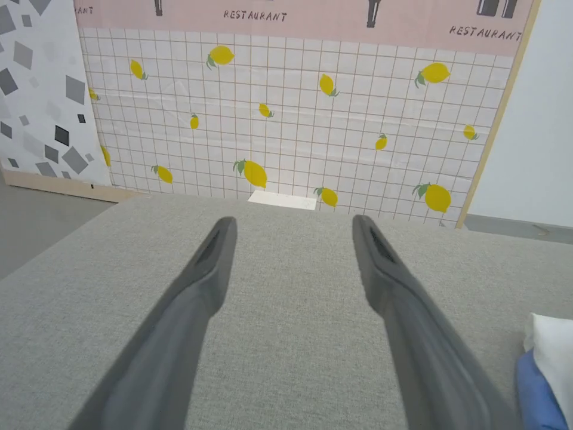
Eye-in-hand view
The picture puts point column 292, row 111 at a depth of 88.3 centimetres.
The distance of point column 0, row 37 from point column 267, row 228 is about 123.3 centimetres.
The picture puts point column 0, row 37 at a depth of 90.6 centimetres.
Straight-line distance, point column 571, row 304 to point column 292, row 111: 76.5 centimetres.
